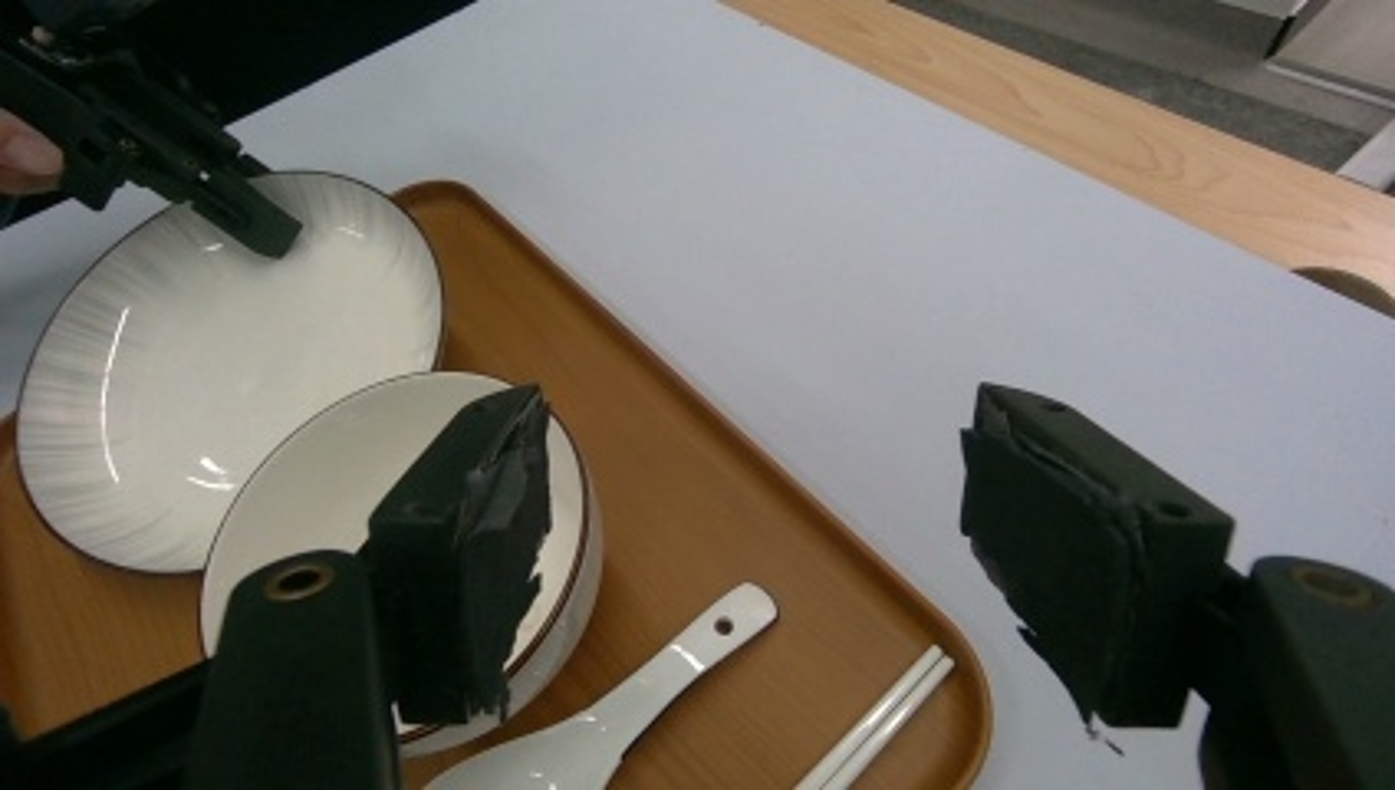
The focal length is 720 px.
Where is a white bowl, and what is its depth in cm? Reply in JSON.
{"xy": [205, 340], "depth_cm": 32.6}
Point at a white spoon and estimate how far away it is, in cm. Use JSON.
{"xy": [564, 758], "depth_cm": 21.2}
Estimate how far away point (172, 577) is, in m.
0.28
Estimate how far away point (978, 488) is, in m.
0.09
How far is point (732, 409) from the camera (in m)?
0.30
